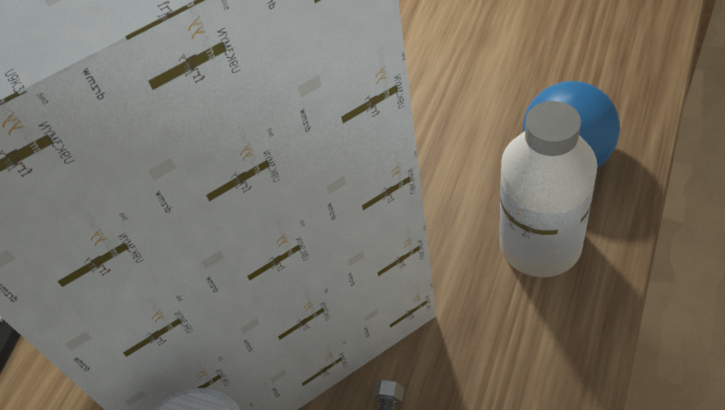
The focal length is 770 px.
Query: Depth check: which is nearer the camera, the bottle at (x=546, y=191) or point (x=412, y=76)?
Result: The bottle at (x=546, y=191)
Query: How far is point (x=73, y=176) from me, looking through this camera in centimeters?
Result: About 26.3 centimetres
Query: distance camera point (x=386, y=35)
In centimeters, please.
Result: About 30.4 centimetres
Query: In terms of depth, which comes first from the camera: point (x=100, y=382) or point (x=330, y=319)?
Result: Point (x=100, y=382)
